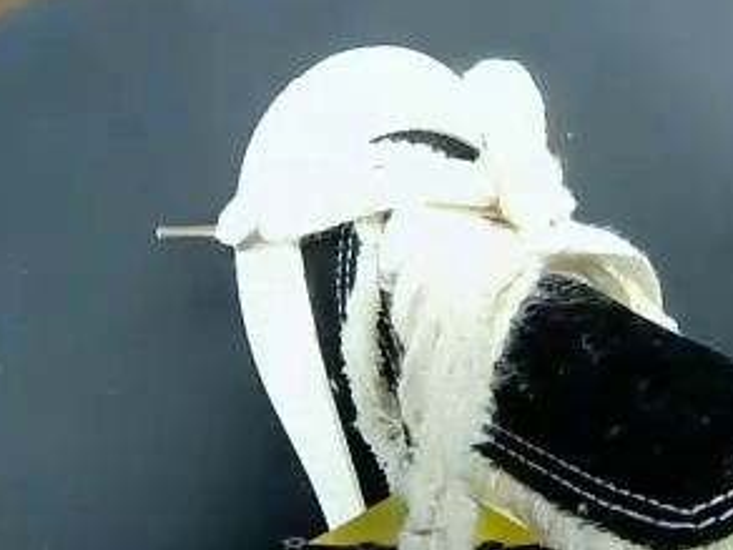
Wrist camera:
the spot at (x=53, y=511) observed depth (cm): 18
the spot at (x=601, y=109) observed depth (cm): 27
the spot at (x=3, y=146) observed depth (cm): 26
